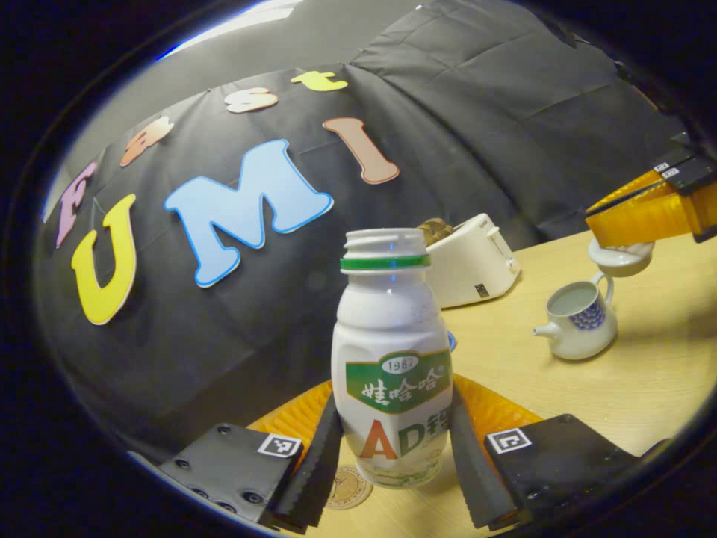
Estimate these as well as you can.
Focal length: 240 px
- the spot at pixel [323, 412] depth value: 8.8 cm
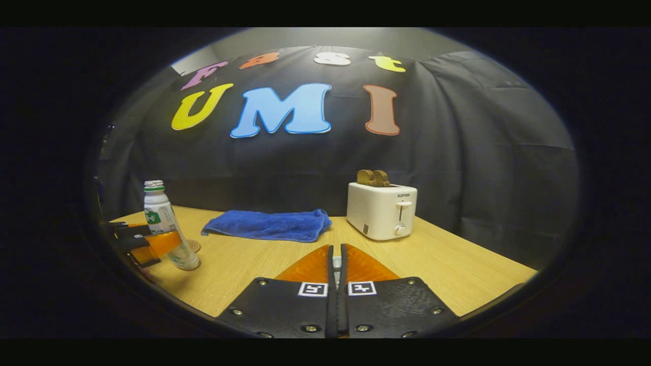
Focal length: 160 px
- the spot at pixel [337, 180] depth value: 55.7 cm
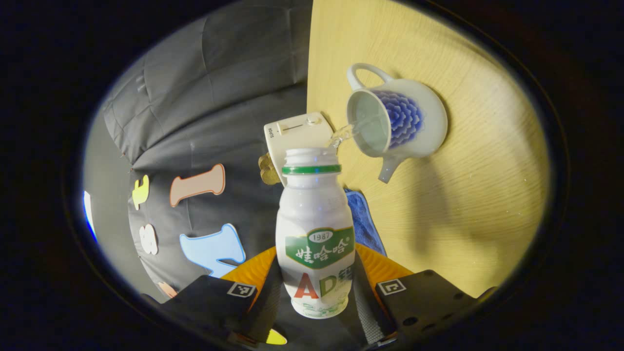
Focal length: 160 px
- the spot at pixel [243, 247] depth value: 46.6 cm
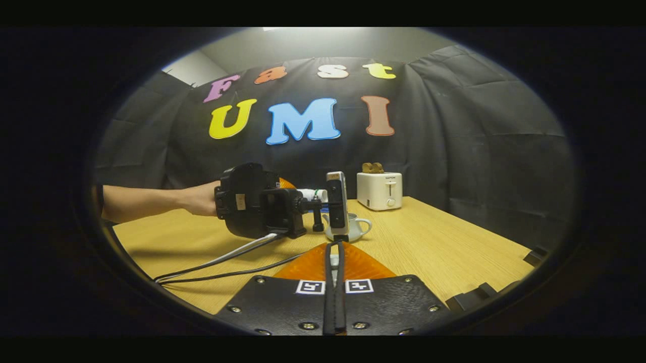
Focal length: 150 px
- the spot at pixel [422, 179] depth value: 69.1 cm
